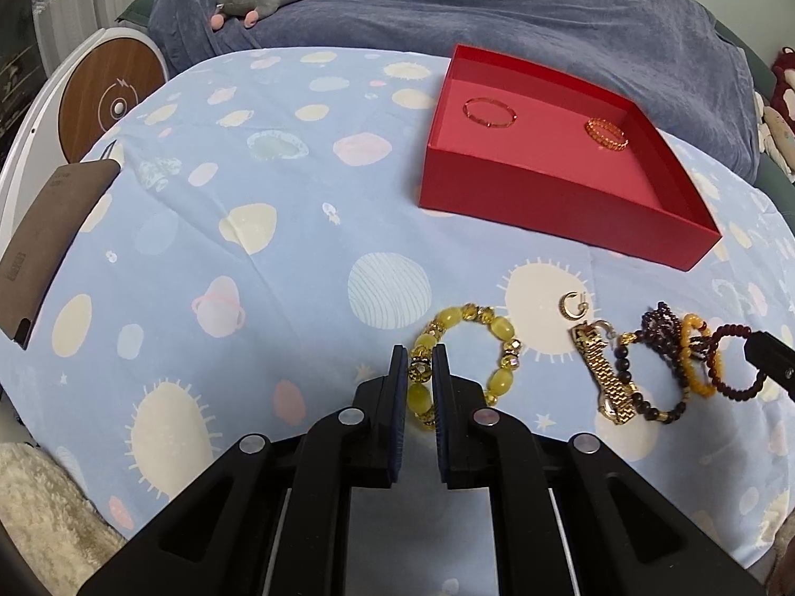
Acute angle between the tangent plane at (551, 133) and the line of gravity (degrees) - 89°
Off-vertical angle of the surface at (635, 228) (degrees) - 2°
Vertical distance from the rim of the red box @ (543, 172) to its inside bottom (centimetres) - 5 centimeters
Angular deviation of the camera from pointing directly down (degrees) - 30°
